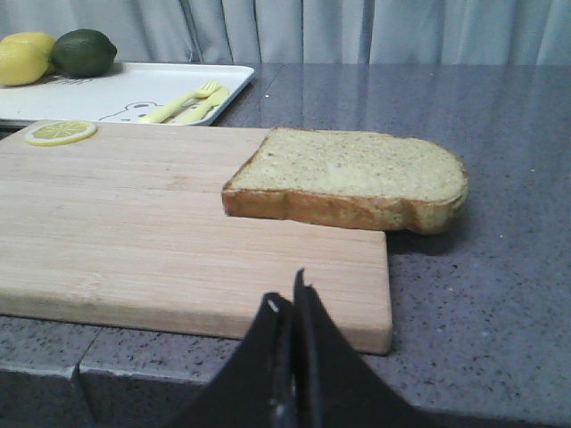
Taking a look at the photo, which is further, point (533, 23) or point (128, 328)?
point (533, 23)

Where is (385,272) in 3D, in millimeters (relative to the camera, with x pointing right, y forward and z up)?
(51, 218, -34)

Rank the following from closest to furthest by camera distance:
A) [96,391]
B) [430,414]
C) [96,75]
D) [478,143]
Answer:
[430,414] < [96,391] < [478,143] < [96,75]

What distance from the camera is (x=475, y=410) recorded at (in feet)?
0.56

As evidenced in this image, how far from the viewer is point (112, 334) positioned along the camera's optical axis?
8.21 inches

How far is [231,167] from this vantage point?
332 mm

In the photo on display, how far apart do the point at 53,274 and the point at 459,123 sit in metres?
0.40

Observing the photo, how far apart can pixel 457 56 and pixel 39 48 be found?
610 mm

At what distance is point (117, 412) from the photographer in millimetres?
199

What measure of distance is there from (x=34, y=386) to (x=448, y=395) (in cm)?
17.6

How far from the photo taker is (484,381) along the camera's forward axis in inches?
7.13

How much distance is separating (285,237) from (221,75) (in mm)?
452

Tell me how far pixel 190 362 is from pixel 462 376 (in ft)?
0.38

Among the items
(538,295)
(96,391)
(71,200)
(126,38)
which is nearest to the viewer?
(96,391)

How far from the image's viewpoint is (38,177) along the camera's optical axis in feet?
1.05

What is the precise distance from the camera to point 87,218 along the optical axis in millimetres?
270

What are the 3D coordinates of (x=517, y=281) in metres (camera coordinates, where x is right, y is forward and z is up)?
(0.125, 0.235, -0.041)

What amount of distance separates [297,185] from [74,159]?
7.57 inches

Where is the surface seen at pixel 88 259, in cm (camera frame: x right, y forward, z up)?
(-10.2, 23.4, -2.9)

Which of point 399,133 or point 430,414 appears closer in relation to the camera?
point 430,414

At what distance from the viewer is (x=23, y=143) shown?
379mm

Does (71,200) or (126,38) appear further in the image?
(126,38)

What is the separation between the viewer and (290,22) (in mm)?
704
